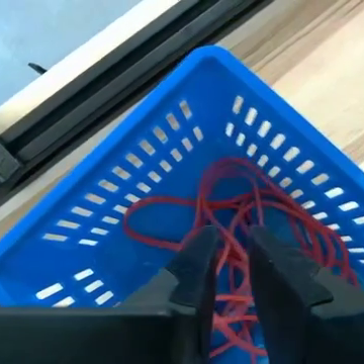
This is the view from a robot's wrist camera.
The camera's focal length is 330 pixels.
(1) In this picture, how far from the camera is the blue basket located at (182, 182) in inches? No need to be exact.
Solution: 6
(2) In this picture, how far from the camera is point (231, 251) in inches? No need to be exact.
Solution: 6
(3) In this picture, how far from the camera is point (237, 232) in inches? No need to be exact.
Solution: 6
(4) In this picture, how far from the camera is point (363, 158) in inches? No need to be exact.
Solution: 6
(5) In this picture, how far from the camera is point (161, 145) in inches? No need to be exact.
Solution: 5
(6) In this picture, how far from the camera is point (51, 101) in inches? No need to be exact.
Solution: 6
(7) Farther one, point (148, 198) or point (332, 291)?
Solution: point (148, 198)
